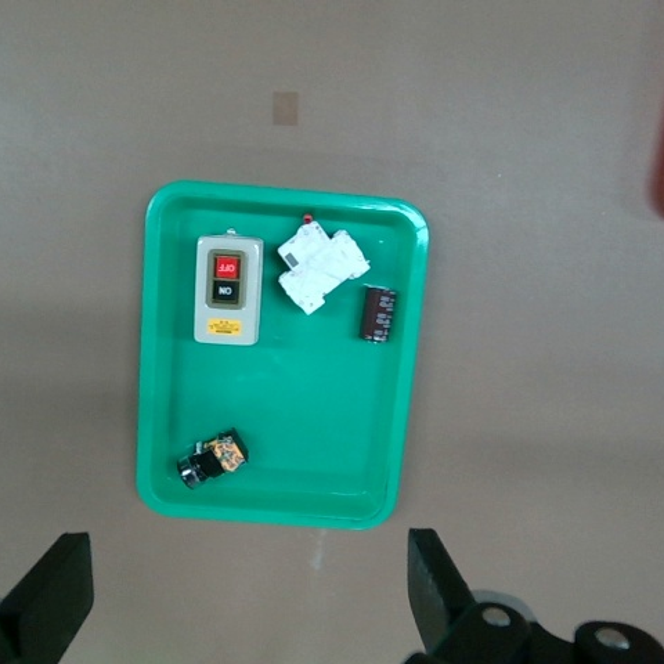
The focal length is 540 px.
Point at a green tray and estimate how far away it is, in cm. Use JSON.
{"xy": [314, 397], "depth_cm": 55.3}
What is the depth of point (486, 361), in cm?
55.0
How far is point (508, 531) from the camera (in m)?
0.586
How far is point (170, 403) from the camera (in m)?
0.552
